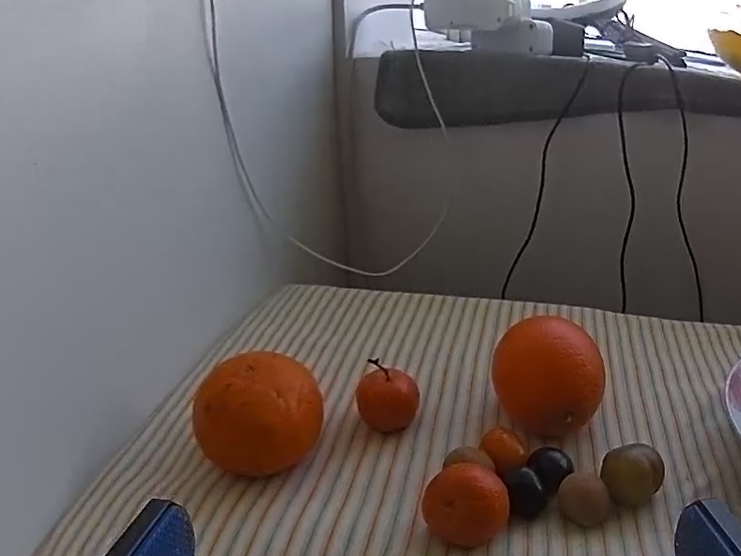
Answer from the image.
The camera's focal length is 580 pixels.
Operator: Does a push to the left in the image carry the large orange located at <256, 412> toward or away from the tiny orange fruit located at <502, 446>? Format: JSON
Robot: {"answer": "away from"}
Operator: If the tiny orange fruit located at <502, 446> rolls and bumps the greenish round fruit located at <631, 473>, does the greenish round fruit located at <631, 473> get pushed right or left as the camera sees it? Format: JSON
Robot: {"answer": "right"}
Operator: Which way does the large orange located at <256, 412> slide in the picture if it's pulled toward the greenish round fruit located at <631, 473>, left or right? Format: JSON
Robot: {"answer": "right"}
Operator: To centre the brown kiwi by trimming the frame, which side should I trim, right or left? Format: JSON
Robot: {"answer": "left"}
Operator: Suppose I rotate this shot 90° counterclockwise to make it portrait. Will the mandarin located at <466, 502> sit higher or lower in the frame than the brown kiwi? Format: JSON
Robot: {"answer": "lower"}
